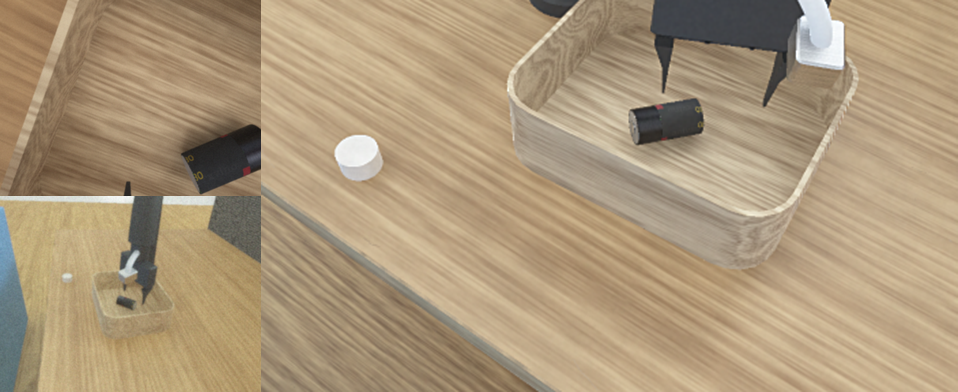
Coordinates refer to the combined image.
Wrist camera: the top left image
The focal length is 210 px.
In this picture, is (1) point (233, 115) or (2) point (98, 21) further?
(1) point (233, 115)

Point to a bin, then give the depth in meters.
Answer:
(143, 98), 0.170 meters

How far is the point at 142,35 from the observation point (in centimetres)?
16.2

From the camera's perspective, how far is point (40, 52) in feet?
0.53

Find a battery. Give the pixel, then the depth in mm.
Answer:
(227, 158), 150 mm

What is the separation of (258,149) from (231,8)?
0.10m

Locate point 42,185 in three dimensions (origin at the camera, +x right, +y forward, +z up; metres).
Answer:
(-0.075, 0.178, -0.075)

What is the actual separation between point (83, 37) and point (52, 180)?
12.5 cm

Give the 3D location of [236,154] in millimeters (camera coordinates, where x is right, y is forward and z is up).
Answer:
(76, 150, -41)

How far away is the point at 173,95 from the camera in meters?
0.17

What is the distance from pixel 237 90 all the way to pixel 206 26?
5.9cm

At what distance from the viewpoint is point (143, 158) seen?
0.18 meters

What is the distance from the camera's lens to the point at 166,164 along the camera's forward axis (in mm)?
181

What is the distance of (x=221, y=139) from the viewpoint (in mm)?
162

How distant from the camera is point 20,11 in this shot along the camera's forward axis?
0.16m

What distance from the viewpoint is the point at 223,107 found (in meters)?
0.18

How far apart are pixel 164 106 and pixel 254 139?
7.0 centimetres
